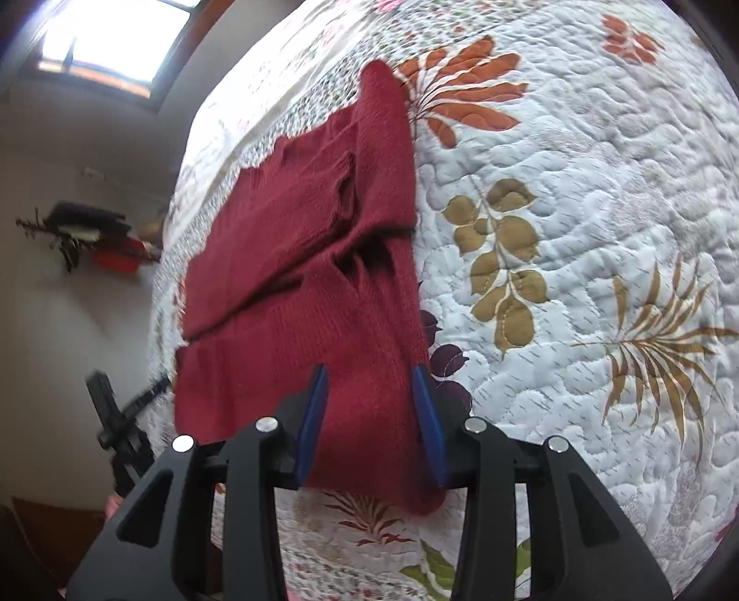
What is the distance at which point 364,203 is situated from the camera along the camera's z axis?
19.1 centimetres

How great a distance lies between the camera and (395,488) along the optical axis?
13.6 centimetres

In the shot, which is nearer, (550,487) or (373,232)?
(550,487)

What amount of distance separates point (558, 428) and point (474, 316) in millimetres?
75

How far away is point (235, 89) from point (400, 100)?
3.156 ft

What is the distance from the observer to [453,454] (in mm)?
73

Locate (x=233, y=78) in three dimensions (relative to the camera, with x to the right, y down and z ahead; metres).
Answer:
(-0.555, -0.905, 0.770)

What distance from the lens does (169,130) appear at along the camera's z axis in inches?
58.49

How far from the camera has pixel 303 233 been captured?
24.6 centimetres

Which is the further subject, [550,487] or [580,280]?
[580,280]

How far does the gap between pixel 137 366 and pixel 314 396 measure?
2.465 m

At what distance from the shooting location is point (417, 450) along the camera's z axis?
13.3 centimetres

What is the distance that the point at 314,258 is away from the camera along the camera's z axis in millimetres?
234

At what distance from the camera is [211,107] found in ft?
2.737

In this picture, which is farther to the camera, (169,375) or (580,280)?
(169,375)

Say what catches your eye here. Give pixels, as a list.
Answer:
- wall shelf (88, 227)

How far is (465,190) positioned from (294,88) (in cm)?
44.1

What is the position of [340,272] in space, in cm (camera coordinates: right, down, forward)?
(-2.1, -2.2, 19.9)
